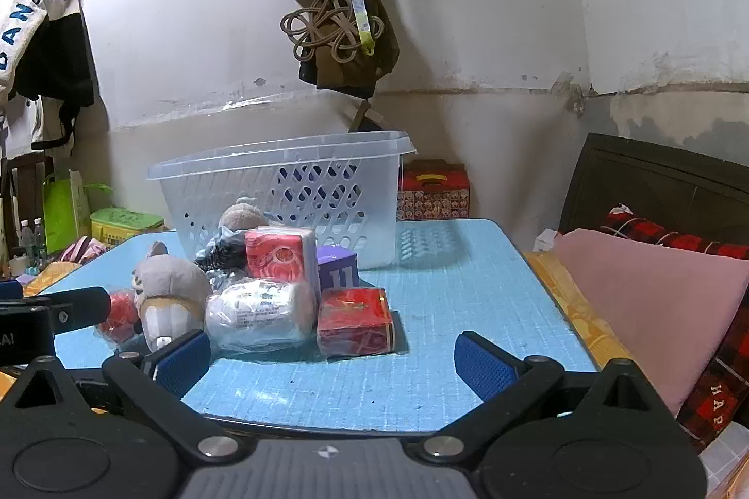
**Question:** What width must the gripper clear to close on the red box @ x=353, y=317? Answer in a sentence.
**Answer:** The real-world width of the red box @ x=353, y=317 is close to 4.7 cm.

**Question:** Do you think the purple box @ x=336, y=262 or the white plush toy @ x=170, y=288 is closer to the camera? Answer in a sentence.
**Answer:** Looking at the purple box @ x=336, y=262 and the white plush toy @ x=170, y=288, the camera sits closer to the white plush toy.

